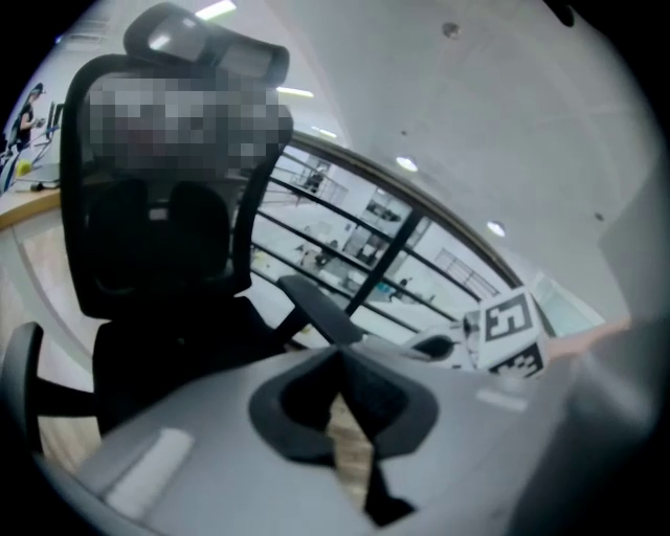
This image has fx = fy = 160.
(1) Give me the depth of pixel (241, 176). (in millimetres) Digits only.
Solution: 304
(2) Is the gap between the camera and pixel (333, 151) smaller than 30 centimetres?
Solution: no
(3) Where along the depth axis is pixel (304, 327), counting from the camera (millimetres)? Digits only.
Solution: 380
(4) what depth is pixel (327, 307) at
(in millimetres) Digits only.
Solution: 354
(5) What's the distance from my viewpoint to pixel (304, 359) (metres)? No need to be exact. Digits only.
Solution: 0.08
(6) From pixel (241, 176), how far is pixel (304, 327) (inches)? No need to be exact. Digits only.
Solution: 16
